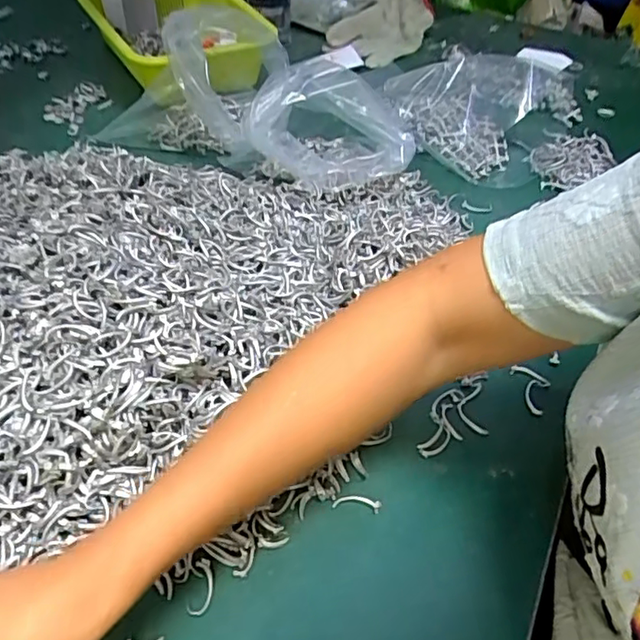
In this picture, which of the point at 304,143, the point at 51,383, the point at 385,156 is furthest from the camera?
the point at 304,143

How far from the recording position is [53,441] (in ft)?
1.12

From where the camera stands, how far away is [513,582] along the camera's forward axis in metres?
0.35

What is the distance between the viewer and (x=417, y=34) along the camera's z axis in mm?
866

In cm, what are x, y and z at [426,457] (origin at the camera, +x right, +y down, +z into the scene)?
(7.5, 9.7, 39.9)

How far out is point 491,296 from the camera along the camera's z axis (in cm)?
28.6

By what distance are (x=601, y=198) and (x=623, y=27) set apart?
165.4cm

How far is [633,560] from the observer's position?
0.815 ft

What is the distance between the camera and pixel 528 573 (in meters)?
0.35

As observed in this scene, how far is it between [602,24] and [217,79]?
1.54 meters

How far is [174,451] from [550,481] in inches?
10.13

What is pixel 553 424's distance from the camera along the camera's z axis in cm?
42.3

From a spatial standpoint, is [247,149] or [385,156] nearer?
[385,156]

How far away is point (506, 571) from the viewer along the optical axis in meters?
0.35

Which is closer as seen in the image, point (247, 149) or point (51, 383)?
point (51, 383)

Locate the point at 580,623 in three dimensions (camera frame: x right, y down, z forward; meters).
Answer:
(0.187, 0.218, 0.406)

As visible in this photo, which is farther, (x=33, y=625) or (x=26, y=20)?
(x=26, y=20)

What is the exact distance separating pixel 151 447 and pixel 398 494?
0.547 ft

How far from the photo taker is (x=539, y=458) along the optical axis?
1.327 ft

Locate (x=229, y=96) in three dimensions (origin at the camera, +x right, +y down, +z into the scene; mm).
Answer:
(-113, -278, 703)

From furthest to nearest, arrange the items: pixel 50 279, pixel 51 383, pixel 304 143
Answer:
pixel 304 143
pixel 50 279
pixel 51 383

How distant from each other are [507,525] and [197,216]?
355mm

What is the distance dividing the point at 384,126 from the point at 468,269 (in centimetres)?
37.1
